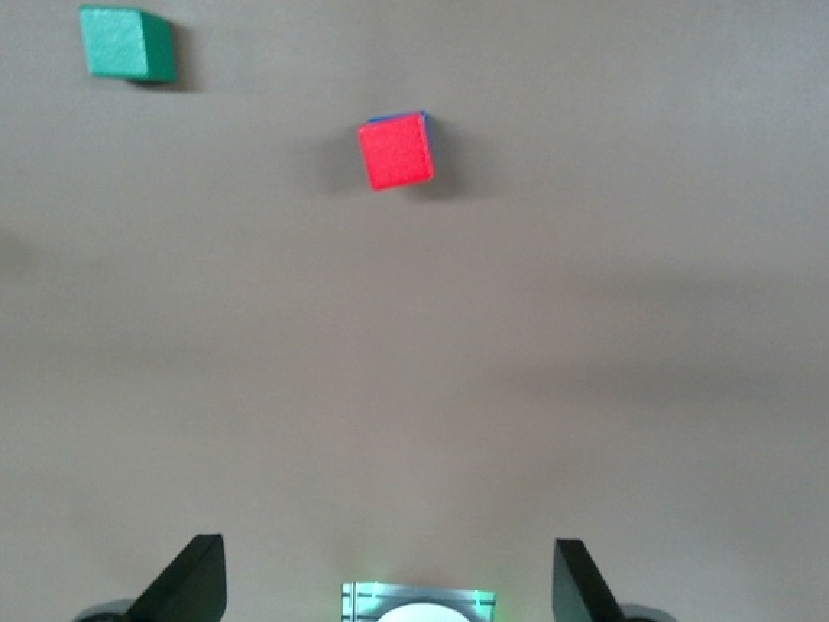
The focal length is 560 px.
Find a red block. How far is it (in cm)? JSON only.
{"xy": [395, 154], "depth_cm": 44.6}
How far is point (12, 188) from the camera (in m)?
0.534
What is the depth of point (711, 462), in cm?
63.3
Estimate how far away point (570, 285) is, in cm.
56.1
